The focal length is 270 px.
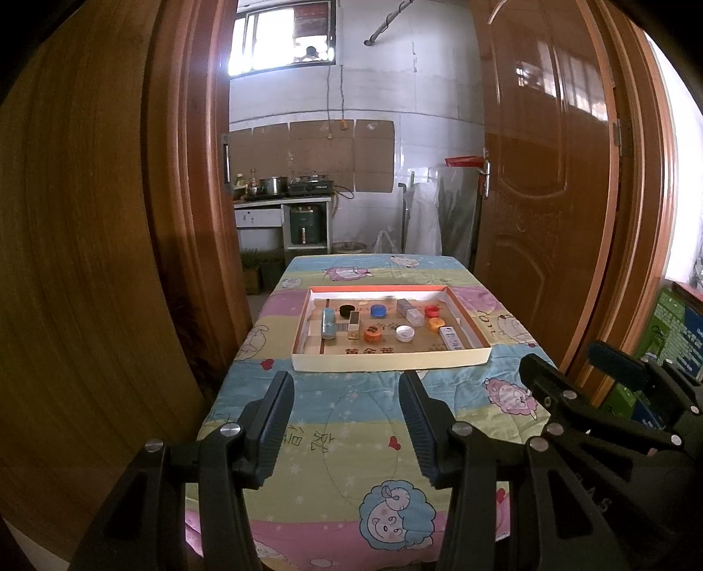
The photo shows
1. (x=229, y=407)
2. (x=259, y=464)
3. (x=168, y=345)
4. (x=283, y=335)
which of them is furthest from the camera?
(x=283, y=335)

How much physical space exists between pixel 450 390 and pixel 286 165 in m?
2.293

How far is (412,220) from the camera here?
165.9 centimetres

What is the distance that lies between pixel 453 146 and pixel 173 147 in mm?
2427

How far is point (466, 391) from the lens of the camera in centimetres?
33.7

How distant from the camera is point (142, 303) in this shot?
0.212 m

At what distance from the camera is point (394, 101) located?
5.927ft

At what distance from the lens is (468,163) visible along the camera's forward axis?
1.471 meters

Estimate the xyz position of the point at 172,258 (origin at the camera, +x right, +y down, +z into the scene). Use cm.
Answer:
(-23.3, -6.4, 29.8)

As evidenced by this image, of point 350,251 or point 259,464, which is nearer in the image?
point 259,464

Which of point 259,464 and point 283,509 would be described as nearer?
point 259,464

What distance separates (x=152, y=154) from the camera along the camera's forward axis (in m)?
0.222

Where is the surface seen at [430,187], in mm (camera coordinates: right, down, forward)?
(501, -736, 1493)

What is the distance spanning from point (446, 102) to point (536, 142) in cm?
171.8

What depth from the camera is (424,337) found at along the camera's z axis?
0.454 metres

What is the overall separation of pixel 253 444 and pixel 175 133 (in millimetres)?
348

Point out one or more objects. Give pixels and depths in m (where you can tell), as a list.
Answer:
- bright window (281,39)
- white tiled wall (431,88): 1.727 m
- counter (281,202): 1.731 m
- brown wooden door (545,175): 0.629 m

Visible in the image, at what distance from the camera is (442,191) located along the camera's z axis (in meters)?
2.029
